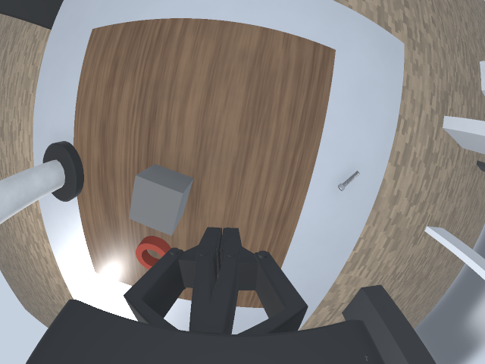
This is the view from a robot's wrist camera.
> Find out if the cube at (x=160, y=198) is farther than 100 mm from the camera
Yes.
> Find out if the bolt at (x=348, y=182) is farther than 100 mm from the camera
Yes.
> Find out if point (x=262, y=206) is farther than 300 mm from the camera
No.
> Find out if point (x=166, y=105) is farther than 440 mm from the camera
No.
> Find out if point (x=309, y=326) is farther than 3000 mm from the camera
No.
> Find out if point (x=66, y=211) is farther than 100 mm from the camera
Yes.
